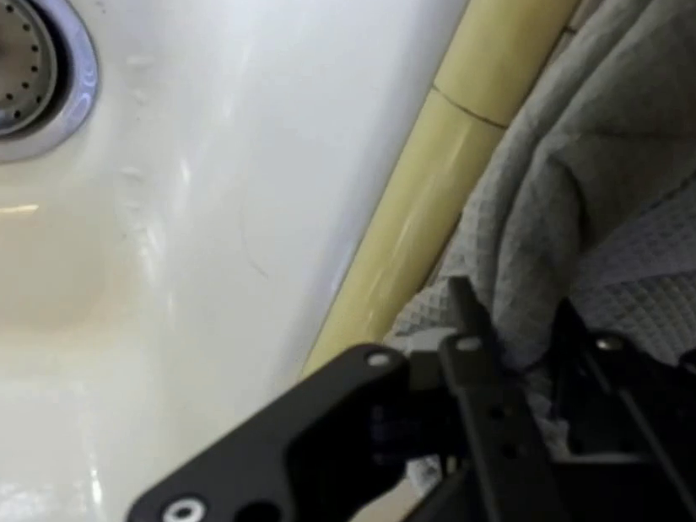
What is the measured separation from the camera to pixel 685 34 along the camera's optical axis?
0.379 ft

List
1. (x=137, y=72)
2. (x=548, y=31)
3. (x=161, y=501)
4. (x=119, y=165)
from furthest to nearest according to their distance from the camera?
(x=119, y=165), (x=137, y=72), (x=548, y=31), (x=161, y=501)

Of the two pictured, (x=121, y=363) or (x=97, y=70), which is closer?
(x=97, y=70)

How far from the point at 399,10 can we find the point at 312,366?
0.128m

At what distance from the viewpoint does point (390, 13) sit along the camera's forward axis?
0.631ft

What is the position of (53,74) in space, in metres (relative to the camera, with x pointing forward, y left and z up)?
(0.315, 0.145, 0.093)

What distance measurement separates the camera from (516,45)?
160mm

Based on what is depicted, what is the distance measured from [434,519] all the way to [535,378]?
0.209 ft

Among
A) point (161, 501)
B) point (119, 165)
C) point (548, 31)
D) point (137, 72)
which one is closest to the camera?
point (161, 501)

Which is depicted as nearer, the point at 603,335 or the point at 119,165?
the point at 603,335

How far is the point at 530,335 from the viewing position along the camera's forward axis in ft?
0.449

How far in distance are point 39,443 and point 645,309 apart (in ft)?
1.184

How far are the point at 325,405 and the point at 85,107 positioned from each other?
0.913 feet

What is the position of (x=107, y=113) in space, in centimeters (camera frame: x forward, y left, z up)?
(33.1, 12.5, 7.7)

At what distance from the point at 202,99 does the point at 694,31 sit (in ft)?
0.833

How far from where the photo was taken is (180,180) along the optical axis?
13.76 inches

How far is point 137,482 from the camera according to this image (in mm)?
360

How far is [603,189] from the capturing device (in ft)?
0.411

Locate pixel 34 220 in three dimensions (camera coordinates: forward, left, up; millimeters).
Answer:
(360, 175, 23)

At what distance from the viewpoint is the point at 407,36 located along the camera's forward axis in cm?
18.6

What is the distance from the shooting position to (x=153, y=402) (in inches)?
14.61

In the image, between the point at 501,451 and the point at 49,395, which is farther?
the point at 49,395

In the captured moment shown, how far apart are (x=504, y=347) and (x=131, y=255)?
11.46 inches
